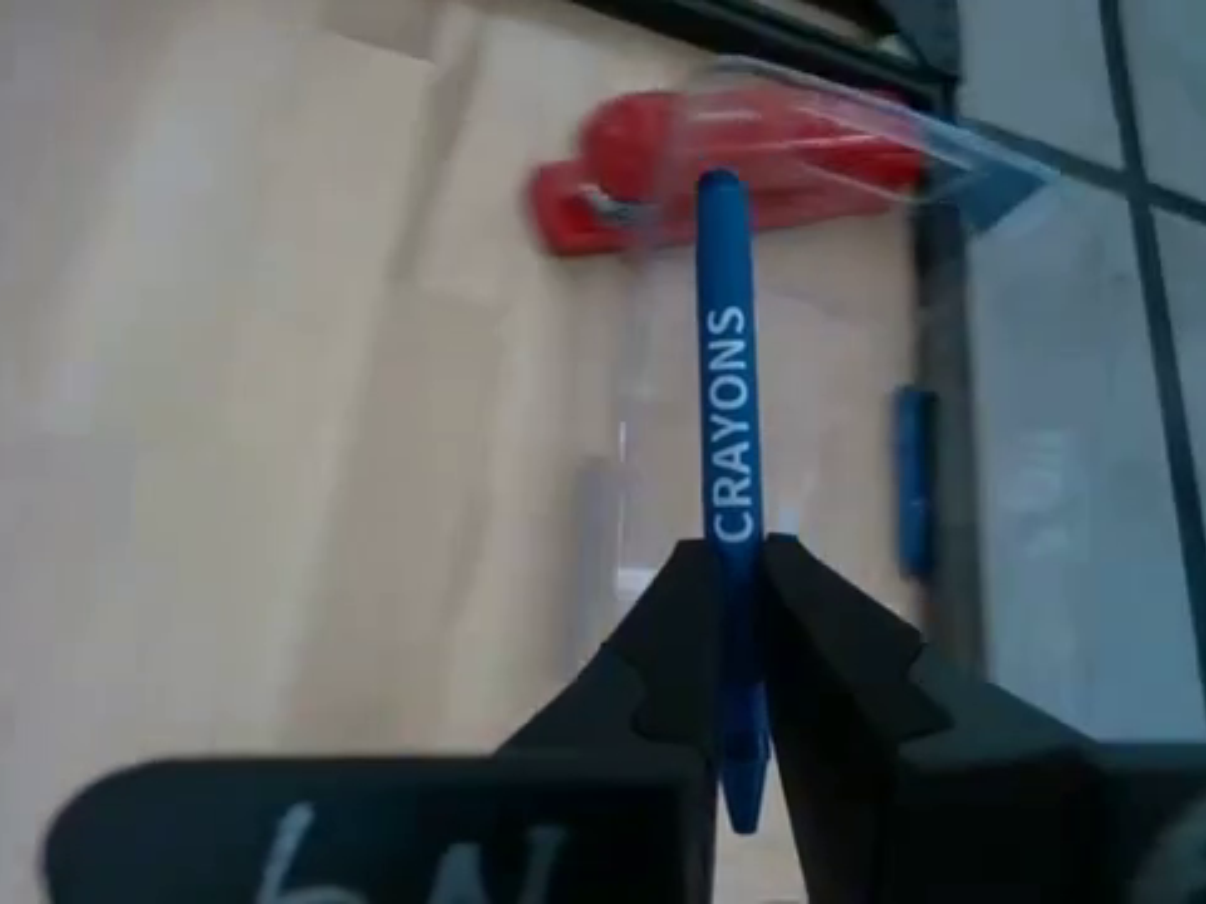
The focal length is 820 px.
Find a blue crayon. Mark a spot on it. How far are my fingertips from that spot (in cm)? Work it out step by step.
Where the fingertips would meet: pixel (734, 587), depth: about 10.9 cm
Blue crayon: pixel (724, 377), depth: about 10.9 cm
Forward = object depth - fingertip depth = 10.9 - 10.9 = 0.0 cm
Right of the fingertips: about -0.1 cm
Down from the fingertips: about -2.8 cm
Straight-line distance = sqrt(forward^2 + right^2 + down^2) = sqrt(0.0^2 + (-0.1)^2 + (-2.8)^2) = 2.8 cm
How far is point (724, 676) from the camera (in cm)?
9.9
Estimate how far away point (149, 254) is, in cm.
28.6
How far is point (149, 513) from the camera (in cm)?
26.3
